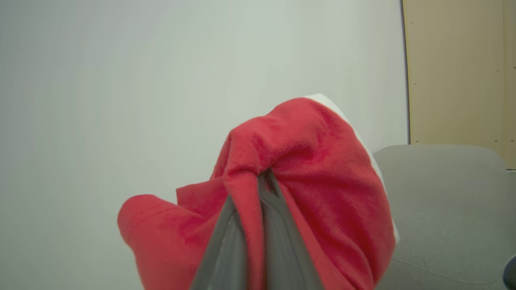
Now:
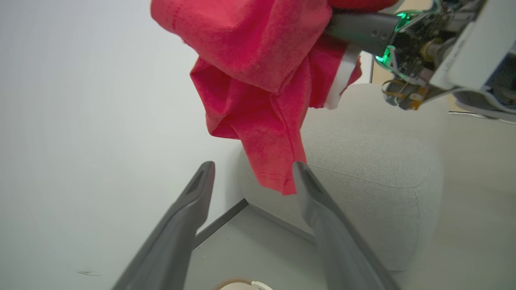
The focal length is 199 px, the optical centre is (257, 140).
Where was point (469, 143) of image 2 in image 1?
out of view
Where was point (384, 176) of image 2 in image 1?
[451, 268]
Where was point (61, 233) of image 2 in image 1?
out of view
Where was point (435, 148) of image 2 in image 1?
[503, 229]
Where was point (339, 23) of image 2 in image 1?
moved
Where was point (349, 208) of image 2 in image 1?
out of view
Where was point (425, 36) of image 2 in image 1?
moved
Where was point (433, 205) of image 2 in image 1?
out of view
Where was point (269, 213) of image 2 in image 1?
out of view
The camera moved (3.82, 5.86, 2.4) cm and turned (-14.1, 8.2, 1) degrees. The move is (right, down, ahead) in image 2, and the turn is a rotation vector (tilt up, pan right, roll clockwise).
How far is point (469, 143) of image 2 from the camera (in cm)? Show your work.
Match in image 1: out of view, so can't triangulate
Estimated depth: about 106.1 cm
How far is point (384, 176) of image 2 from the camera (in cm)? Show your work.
Match in image 1: (451, 268)
Lens distortion: too large to triangulate
Estimated depth: about 40.5 cm
